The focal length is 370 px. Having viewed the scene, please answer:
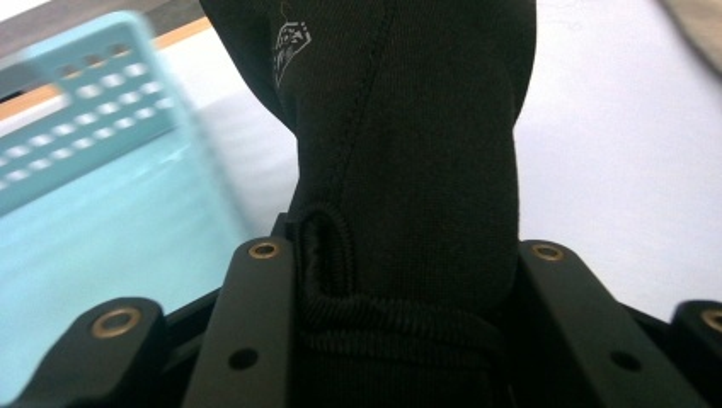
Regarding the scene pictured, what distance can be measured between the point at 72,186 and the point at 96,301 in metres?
0.089

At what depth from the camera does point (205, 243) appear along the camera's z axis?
0.231m

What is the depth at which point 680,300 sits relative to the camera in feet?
0.651

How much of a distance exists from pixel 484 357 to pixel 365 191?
0.125ft

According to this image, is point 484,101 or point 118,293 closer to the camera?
point 484,101

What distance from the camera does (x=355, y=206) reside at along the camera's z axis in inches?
2.96

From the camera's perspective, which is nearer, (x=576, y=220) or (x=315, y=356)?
(x=315, y=356)

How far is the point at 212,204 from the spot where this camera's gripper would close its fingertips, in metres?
0.167

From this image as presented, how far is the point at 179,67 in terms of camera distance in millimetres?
291

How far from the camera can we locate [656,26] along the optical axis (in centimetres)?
26.9

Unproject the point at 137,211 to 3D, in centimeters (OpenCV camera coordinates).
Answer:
(-14.8, 0.5, 24.3)

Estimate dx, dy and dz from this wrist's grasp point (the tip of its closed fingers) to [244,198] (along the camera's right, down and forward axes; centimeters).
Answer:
(-8.6, -1.2, 12.9)

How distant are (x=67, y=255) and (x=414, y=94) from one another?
0.258 metres

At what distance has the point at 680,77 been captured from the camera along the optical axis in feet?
0.822

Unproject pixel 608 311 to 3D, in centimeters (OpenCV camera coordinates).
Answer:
(4.1, 1.8, 6.1)

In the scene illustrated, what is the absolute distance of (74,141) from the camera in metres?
0.239

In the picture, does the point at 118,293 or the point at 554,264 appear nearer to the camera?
the point at 554,264

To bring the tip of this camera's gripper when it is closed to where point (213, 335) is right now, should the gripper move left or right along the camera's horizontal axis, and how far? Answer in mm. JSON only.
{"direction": "left", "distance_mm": 32}

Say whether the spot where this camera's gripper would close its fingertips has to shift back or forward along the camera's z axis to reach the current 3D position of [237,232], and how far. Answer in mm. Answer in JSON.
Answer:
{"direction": "forward", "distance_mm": 120}

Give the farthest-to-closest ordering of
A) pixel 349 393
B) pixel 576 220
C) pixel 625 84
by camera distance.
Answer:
1. pixel 625 84
2. pixel 576 220
3. pixel 349 393

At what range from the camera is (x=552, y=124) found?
0.805 ft

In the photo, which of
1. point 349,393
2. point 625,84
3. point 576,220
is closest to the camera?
point 349,393

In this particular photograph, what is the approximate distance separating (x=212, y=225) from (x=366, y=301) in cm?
19.5

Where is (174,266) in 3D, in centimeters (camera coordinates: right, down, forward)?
(-11.5, 3.8, 22.7)

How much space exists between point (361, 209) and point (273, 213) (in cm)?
17.2

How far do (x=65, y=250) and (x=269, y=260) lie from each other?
0.234 metres

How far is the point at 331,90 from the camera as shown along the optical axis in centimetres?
8.1
